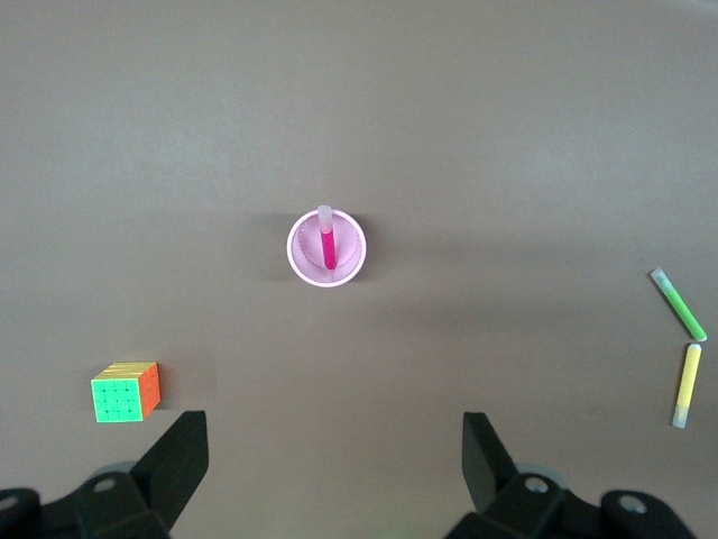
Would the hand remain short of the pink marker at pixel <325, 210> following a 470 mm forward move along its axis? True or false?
False.
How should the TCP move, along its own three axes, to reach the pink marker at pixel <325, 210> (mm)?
Left: 30 mm; up: 104 mm; forward: 319 mm.
